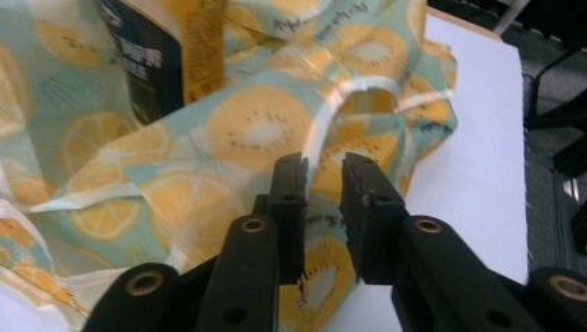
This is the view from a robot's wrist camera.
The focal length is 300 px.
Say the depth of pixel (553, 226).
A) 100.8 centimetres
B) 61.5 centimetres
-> A)
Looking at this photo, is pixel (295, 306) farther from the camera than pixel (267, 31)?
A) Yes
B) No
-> B)
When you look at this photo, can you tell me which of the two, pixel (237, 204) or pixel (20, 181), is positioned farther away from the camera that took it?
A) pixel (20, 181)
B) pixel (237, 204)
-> A)
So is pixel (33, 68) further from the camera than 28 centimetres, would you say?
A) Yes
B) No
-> B)
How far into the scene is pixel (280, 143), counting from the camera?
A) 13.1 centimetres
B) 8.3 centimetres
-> A)
